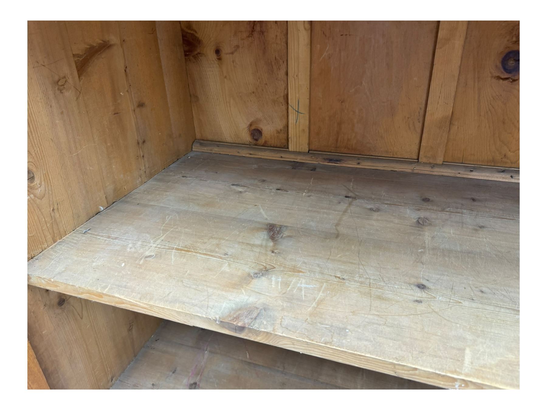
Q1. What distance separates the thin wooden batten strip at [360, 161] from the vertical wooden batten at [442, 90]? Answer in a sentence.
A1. The straight-line distance between the thin wooden batten strip at [360, 161] and the vertical wooden batten at [442, 90] is 8.3 inches.

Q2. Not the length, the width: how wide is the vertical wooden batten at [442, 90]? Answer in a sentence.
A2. Edge to edge, the vertical wooden batten at [442, 90] spans 1.9 inches.

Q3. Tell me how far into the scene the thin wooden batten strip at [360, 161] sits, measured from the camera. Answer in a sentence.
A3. The thin wooden batten strip at [360, 161] is at a depth of 39.5 inches.

